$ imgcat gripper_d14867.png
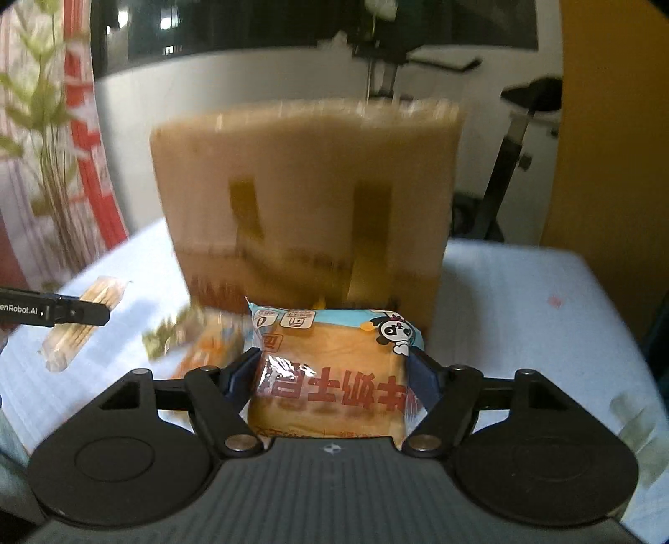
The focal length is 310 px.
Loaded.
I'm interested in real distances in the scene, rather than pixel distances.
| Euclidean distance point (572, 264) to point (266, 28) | 1578 millimetres |
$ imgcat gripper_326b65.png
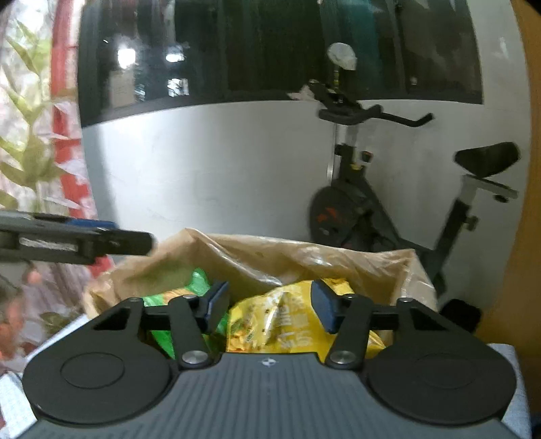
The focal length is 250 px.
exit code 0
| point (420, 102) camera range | 909 millimetres |
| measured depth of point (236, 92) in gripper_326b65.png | 1264 millimetres |
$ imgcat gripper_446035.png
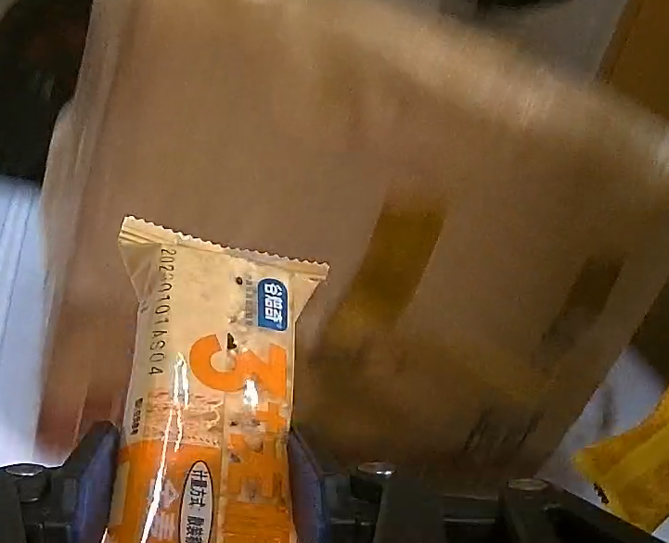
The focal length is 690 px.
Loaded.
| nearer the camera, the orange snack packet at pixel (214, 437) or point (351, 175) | The orange snack packet at pixel (214, 437) |
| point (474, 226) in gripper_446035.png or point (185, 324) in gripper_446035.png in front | Point (185, 324) in gripper_446035.png |
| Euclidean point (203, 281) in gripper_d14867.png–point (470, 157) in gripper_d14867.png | 1258 millimetres |
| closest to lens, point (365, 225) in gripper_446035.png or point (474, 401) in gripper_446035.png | Point (365, 225) in gripper_446035.png |
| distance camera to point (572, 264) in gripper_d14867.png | 427 millimetres |
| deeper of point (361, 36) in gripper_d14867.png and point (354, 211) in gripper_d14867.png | Point (361, 36) in gripper_d14867.png |
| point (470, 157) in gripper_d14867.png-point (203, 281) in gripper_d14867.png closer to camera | Point (203, 281) in gripper_d14867.png |
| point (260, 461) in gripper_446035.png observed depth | 139 millimetres |
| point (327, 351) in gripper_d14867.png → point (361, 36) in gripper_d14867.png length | 1358 millimetres |
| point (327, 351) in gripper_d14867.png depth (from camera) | 129 millimetres |
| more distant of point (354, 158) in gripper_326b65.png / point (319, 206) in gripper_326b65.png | Point (319, 206) in gripper_326b65.png |
